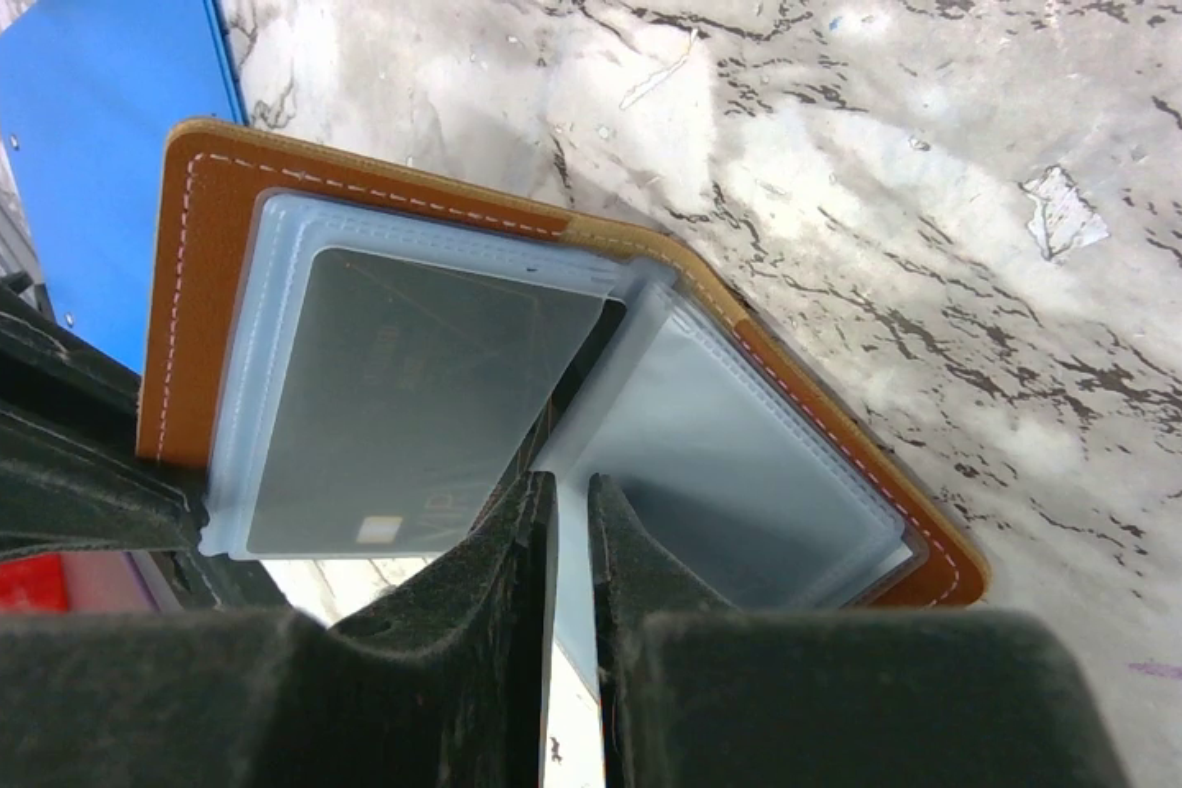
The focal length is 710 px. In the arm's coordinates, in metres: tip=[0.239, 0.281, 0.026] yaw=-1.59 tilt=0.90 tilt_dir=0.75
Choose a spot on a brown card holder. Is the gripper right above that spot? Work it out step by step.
Brown card holder: at (232, 163)
Where the gripper would land: (615, 469)
Offset right in the picture ≈ -0.005 m
Offset up in the picture ≈ 0.064 m
Picture right, in the arm's axes = (cos(yaw), sin(yaw)) = (cos(-1.59), sin(-1.59)) = (-0.019, -1.000)
Picture up, in the arm's axes = (-sin(yaw), cos(yaw)) = (1.000, -0.019)
Move = offset right * picture right + offset up * picture up = -0.005 * (-0.019, -1.000) + 0.064 * (1.000, -0.019) = (0.064, 0.004) m
Target = tip + move = (0.239, 0.281) + (0.064, 0.004) = (0.303, 0.285) m
Distance to move = sqrt(0.064^2 + 0.004^2) = 0.064 m
Lined up (within 0.02 m)? 0.064 >= 0.02, so no
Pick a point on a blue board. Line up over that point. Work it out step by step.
Blue board: at (107, 69)
Where the gripper would land: (615, 469)
Offset right in the picture ≈ -0.240 m
Offset up in the picture ≈ 0.109 m
Picture right, in the arm's axes = (cos(yaw), sin(yaw)) = (cos(-1.59), sin(-1.59)) = (-0.019, -1.000)
Picture up, in the arm's axes = (-sin(yaw), cos(yaw)) = (1.000, -0.019)
Move = offset right * picture right + offset up * picture up = -0.240 * (-0.019, -1.000) + 0.109 * (1.000, -0.019) = (0.114, 0.238) m
Target = tip + move = (0.239, 0.281) + (0.114, 0.238) = (0.353, 0.519) m
Distance to move = sqrt(0.114^2 + 0.238^2) = 0.264 m
Lined up before moving (within 0.02 m)? 0.264 >= 0.02, so no
